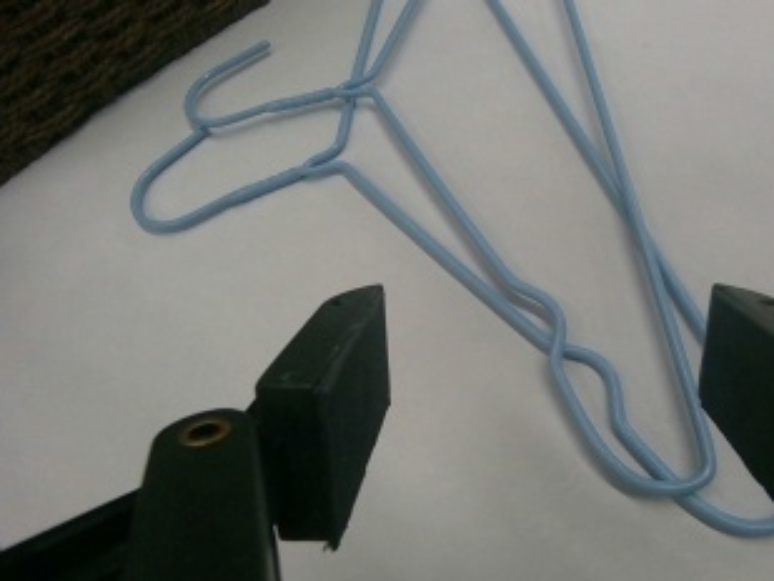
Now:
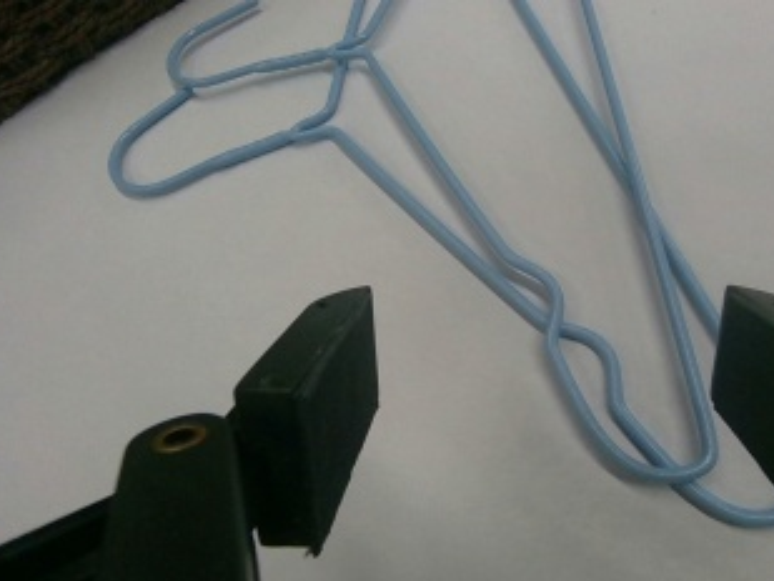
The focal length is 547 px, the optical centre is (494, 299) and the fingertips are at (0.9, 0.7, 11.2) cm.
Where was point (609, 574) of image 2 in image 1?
out of view
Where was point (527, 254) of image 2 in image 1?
[529, 279]
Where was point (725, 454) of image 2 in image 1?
[722, 466]
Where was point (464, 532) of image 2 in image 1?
[475, 547]
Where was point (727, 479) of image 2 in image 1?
[726, 490]
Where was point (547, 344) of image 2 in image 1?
[550, 365]
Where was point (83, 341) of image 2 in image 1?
[109, 371]
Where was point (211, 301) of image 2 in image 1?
[229, 330]
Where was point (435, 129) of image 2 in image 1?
[439, 162]
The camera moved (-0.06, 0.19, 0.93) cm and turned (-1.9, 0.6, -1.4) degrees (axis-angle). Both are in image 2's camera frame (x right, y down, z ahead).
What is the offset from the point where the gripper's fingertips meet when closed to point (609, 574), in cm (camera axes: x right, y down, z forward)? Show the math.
Match in image 1: out of view, so can't triangulate
Depth by eye ~ 14.7 cm
Right of the camera = (x - centre x) * depth / focal length = (609 - 494) * 14.7 / 547 = 3.1 cm
Down from the camera = (y - centre y) * depth / focal length = (574 - 299) * 14.7 / 547 = 7.4 cm
Offset = (right, down, depth) - fingertips = (3.1, 7.4, 14.7) - (0.9, 0.7, 11.2) = (2.2, 6.7, 3.5) cm
If I closed now, would that point be between the fingertips? no
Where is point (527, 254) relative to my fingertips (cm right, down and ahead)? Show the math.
Match in image 1: (529, 279)
Lens distortion: small
With the camera's turn undone = (529, 279) rotated by (1.9, -0.6, 1.4) degrees = (524, 262)
Shift in y = 262 - 254 = 8 px, too small to triangulate
Depth by eye ~ 19.4 cm
Right of the camera = (x - centre x) * depth / focal length = (527 - 494) * 19.4 / 547 = 1.2 cm
Down from the camera = (y - centre y) * depth / focal length = (254 - 299) * 19.4 / 547 = -1.6 cm
Offset = (right, down, depth) - fingertips = (1.2, -1.6, 19.4) - (0.9, 0.7, 11.2) = (0.3, -2.3, 8.2) cm
If I closed now, would that point be between the fingertips? no
